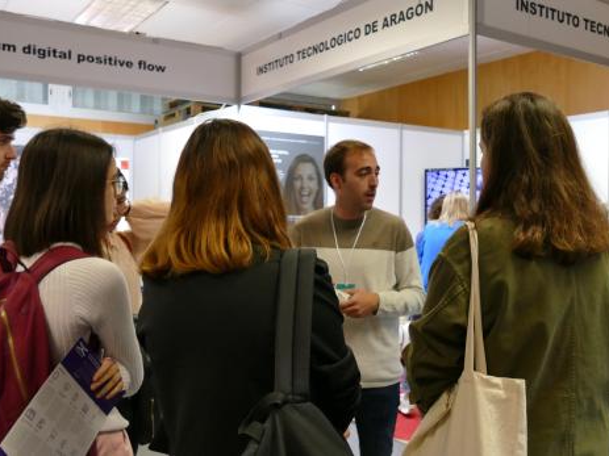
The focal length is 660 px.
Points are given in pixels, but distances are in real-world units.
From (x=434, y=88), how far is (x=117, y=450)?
7.39 metres

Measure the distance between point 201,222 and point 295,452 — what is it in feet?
1.39

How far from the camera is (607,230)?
122 centimetres

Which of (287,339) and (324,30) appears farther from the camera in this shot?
(324,30)

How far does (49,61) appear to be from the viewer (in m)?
3.45

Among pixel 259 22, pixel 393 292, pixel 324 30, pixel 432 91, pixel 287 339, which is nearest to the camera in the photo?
pixel 287 339

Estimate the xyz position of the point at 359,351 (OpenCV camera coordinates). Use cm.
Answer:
(18, 41, 214)

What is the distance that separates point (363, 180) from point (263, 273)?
123 centimetres

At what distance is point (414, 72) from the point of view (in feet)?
26.6

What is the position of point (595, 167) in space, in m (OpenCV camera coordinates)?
(2.57, -0.54, 5.61)

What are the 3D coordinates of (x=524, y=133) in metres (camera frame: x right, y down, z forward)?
(0.41, -0.18, 1.21)

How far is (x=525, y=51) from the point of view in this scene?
6.82 meters

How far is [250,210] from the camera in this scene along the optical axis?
117 centimetres

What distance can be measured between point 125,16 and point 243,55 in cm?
224

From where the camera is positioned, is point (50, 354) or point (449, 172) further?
point (449, 172)

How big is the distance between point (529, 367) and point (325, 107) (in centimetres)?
859

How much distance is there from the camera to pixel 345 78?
27.7 feet

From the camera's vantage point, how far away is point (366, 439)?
6.97 feet

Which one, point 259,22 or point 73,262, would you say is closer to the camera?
point 73,262

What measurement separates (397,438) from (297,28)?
2.45 metres

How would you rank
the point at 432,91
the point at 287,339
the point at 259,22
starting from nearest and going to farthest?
the point at 287,339 → the point at 259,22 → the point at 432,91

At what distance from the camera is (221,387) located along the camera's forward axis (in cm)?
111

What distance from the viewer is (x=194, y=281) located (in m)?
1.12
